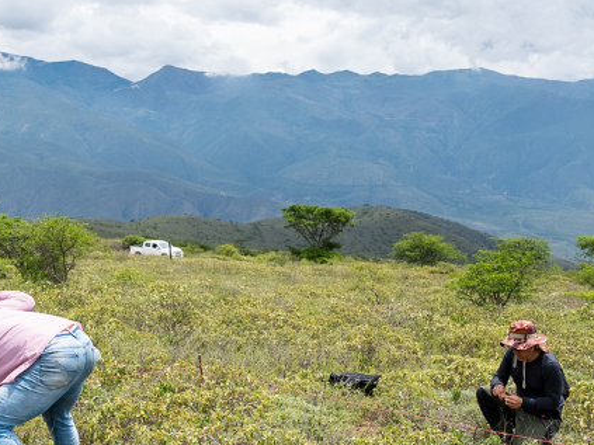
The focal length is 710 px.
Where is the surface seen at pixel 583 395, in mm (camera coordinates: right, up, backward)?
(2909, -1802, -7858)

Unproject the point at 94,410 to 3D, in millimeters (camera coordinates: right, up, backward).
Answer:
(-1751, -1622, -5882)

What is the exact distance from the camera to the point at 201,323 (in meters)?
11.8

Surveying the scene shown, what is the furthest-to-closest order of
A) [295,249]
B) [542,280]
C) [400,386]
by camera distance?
[295,249], [542,280], [400,386]

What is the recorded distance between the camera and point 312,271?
31794 mm

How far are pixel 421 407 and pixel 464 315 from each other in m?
8.55

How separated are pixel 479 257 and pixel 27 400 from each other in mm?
16902

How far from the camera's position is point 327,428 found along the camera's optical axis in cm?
691

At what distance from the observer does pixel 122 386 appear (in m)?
7.09

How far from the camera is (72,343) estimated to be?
380 centimetres

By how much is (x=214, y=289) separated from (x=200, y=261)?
53.5ft

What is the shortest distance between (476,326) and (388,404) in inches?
243

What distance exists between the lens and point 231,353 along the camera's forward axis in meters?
9.98

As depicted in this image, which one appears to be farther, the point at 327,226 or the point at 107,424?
the point at 327,226

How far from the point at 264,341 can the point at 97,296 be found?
4.15 m

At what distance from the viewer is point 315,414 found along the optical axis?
7.28 m

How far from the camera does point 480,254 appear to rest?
20.5 m

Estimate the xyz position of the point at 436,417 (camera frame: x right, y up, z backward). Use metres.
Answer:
(1.37, -2.00, -7.49)

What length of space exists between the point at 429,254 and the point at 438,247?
202cm

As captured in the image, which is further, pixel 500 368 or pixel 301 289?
pixel 301 289

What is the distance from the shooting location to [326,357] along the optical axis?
10.3 meters

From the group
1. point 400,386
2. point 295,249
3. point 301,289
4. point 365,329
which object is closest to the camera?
point 400,386

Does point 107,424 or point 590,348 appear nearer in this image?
point 107,424
